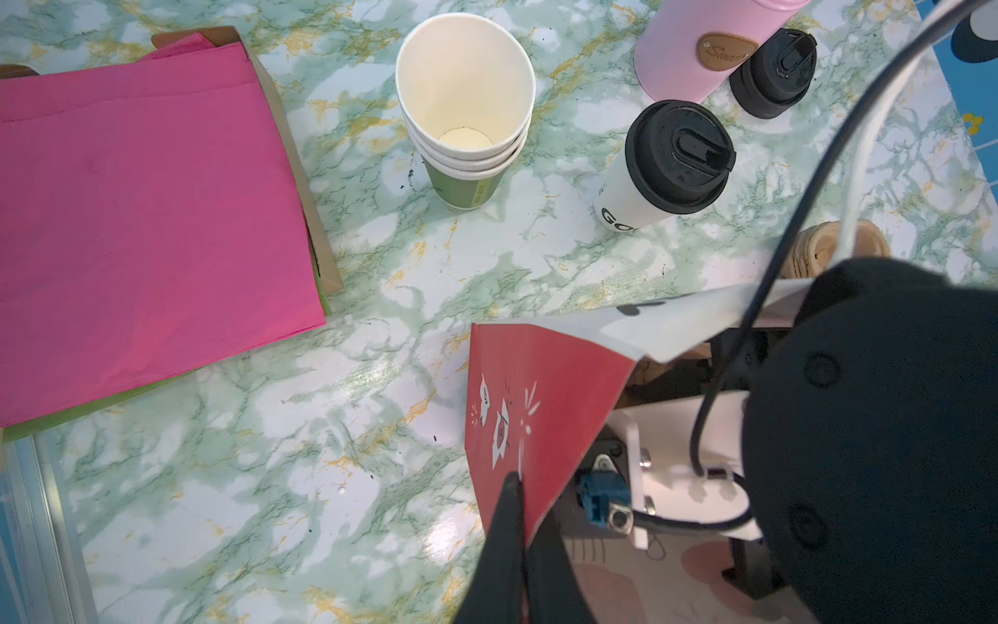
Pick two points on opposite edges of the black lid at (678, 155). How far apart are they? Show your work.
Real size: about 8.3 cm
Endpoints: (641, 193), (716, 118)
Apparent size = sqrt((716 - 641)^2 + (193 - 118)^2) = 106 px
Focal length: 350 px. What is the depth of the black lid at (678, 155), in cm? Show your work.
Distance = focal length * real size / apparent size = 350 * 8.3 / 106 = 27.4 cm
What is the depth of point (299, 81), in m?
0.340
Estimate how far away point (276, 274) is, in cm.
26.5
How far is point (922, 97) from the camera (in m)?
0.508
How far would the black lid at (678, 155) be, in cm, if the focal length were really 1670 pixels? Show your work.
Distance = focal length * real size / apparent size = 1670 * 8.3 / 106 = 130.8 cm
